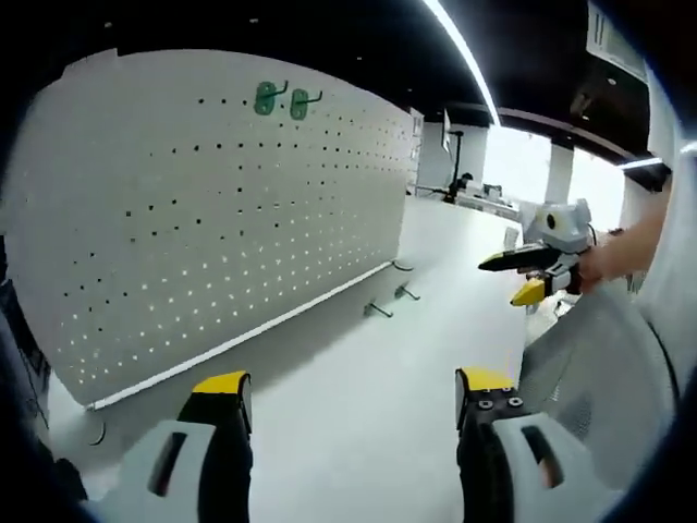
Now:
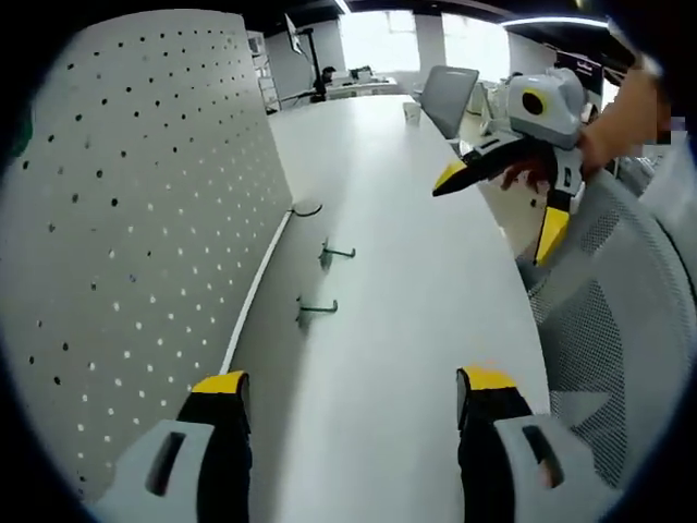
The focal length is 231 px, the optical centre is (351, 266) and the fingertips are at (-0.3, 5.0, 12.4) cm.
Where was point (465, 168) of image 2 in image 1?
[501, 257]
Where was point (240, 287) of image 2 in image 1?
[334, 279]
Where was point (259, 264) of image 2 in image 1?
[354, 277]
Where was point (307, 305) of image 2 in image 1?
[375, 304]
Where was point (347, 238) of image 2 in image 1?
[420, 290]
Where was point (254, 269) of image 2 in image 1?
[349, 277]
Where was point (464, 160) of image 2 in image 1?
[504, 253]
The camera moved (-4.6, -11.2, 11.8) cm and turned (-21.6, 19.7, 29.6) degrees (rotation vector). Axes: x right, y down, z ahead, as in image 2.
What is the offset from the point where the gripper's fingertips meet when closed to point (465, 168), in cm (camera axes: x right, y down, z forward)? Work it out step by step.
Same point in image 1: (501, 257)
Lens distortion: too large to triangulate
Estimated depth ≈ 19.0 cm
Right of the camera ≈ 11.1 cm
Down from the camera ≈ -9.5 cm
Offset = (right, down, depth) - fingertips = (11.1, -9.5, 19.0) - (-0.3, 5.0, 12.4) = (11.4, -14.5, 6.6) cm
Between the fingers? no
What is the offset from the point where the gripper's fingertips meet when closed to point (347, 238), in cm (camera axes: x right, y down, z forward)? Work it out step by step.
Same point in image 1: (420, 290)
Lens distortion: small
Without the rotation = (420, 290) rotated by (21.6, -19.7, -29.6) degrees = (323, 187)
Shift in y = 187 - 238 = -51 px
Pixels from centre = 187 - 266 = -79 px
Depth = (focal length · move down - pixels from centre · move ahead) / shift = (231 · (-11.2) - (-79) · 11.8) / (-51) = (-2587.2 - (-932.2)) / (-51) = -1655 / (-51) = 32.5 cm
Right of the camera = (x - centre x) · depth / focal length = (347 - 351) · 32.5 / 231 = -0.6 cm
Down from the camera = (y - centre y) · depth / focal length = (238 - 266) · 32.5 / 231 = -3.9 cm
Offset = (right, down, depth) - fingertips = (-0.6, -3.9, 32.5) - (-0.3, 5.0, 12.4) = (-0.3, -8.9, 20.1) cm
Between the fingers? no
